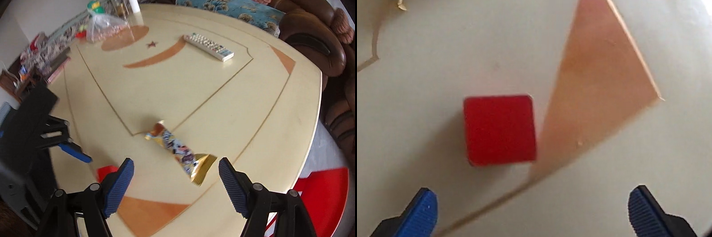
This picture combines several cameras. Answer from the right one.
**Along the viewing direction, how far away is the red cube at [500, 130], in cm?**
Roughly 11.3cm.

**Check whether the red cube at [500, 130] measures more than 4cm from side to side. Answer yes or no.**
No.

